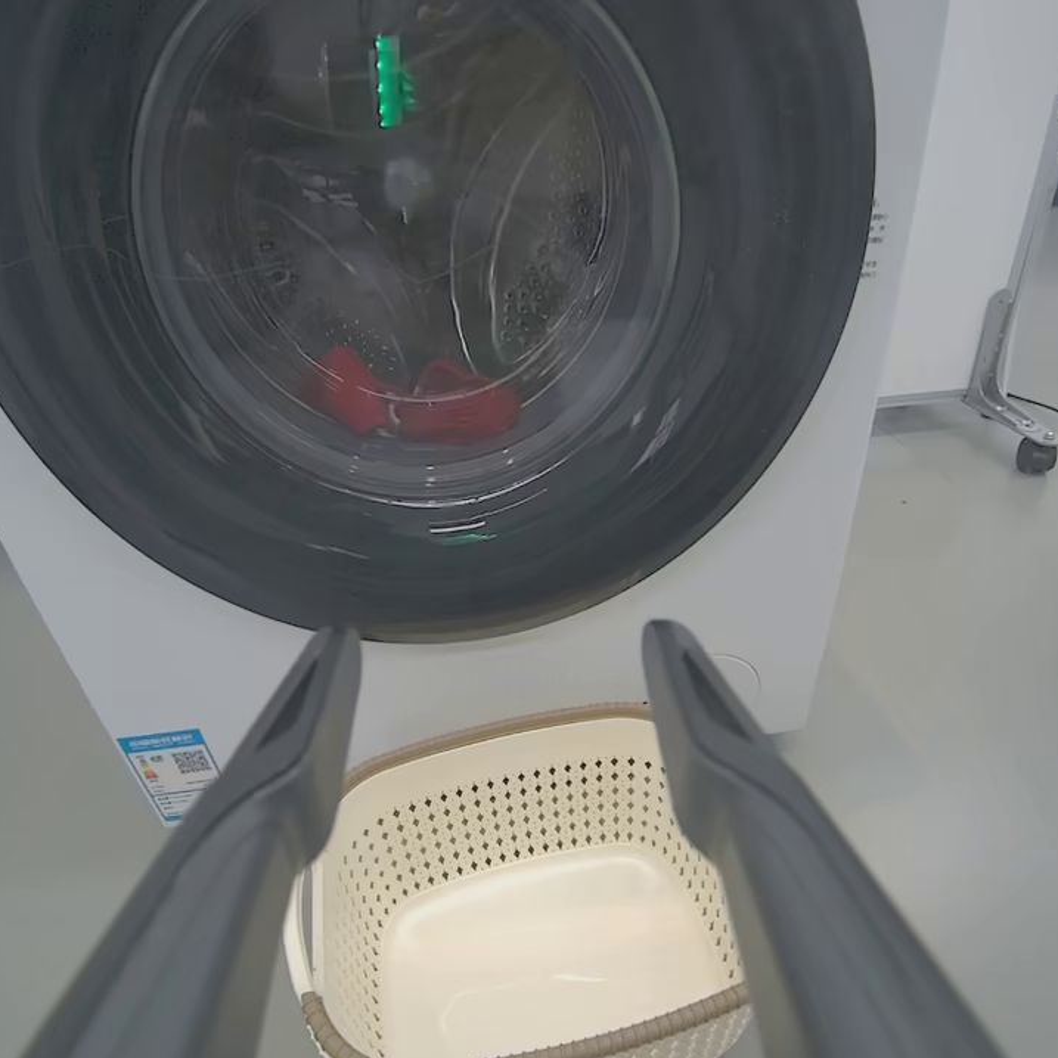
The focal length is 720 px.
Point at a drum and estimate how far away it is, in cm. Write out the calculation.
Location: (548, 266)
Opposite edges: (144, 250), (671, 256)
Apparent size = √((671 − 144)² + (256 − 250)²) = 527 px
True size ≈ 28.9 cm
Depth = focal length × true size / apparent size = 720 × 28.9 / 527 = 39.5 cm
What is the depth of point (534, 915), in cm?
51.4
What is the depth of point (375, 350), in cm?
45.9
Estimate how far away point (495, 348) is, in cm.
46.1
